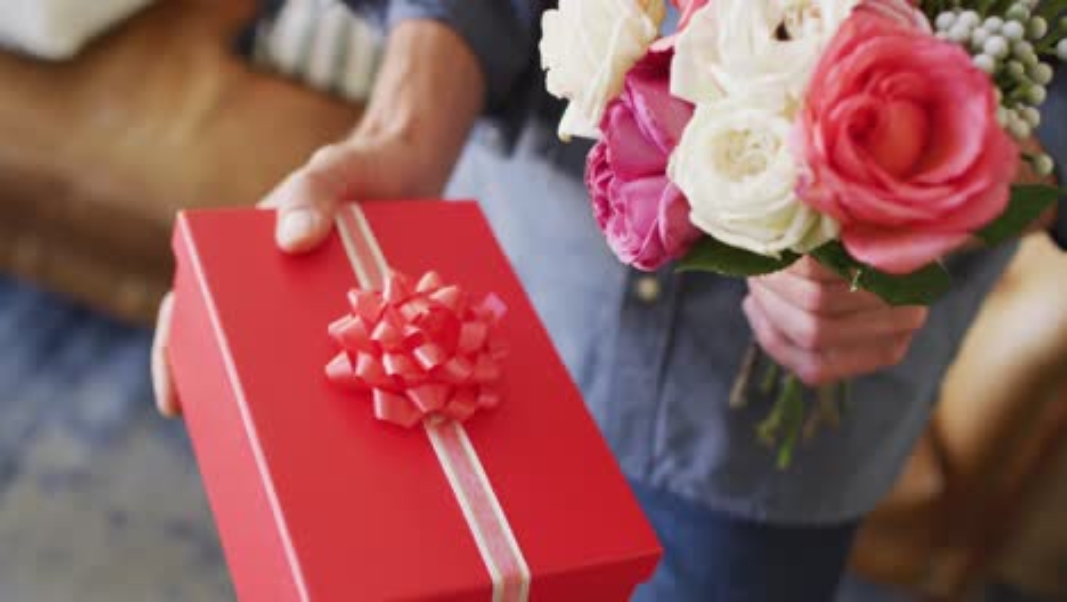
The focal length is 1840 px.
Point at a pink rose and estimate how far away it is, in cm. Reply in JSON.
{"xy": [641, 169], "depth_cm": 77.7}
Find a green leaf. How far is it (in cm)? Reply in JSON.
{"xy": [883, 281], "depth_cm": 77.4}
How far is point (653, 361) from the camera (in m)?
1.125
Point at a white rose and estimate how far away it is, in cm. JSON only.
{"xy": [746, 179], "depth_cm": 72.0}
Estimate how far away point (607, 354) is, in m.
1.140
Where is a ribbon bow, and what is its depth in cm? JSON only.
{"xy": [420, 350], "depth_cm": 90.1}
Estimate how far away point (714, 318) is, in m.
1.105
